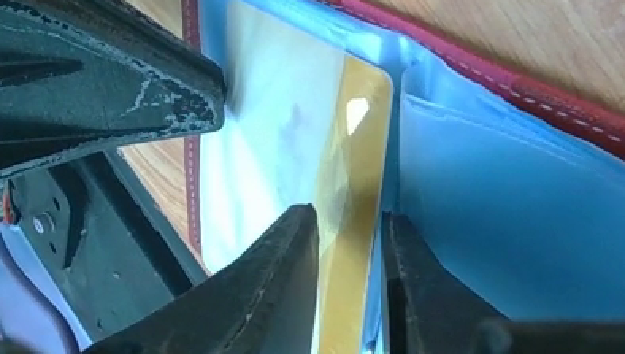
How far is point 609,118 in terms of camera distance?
0.341ft

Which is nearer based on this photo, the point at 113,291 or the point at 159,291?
the point at 159,291

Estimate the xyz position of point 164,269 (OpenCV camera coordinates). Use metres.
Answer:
(-0.058, 0.036, 0.278)

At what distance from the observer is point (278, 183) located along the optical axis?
0.169 meters

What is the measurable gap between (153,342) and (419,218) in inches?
2.81

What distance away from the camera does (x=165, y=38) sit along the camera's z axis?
0.521 feet

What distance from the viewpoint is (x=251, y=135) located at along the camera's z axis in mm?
171

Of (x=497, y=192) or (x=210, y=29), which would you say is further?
(x=210, y=29)

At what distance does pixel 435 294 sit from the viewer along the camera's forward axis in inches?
3.69

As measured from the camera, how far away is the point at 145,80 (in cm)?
15.5

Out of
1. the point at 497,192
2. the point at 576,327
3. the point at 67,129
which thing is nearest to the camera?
the point at 576,327

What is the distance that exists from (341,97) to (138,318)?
0.202m

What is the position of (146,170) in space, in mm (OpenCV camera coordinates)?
(-58, -3, 248)

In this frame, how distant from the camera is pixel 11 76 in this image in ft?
0.478

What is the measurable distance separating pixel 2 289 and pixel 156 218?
286 mm

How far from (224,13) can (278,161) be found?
3.8 centimetres

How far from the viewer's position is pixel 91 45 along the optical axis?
0.145 m

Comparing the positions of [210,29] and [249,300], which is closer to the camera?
[249,300]

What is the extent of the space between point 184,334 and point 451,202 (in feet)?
0.213

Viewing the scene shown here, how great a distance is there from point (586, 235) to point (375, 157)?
0.046 m

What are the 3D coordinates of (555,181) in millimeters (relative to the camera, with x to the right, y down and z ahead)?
(41, 1, 111)

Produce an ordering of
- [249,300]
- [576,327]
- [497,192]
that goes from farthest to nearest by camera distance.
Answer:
[497,192] → [249,300] → [576,327]

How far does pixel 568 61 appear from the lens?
0.107 m
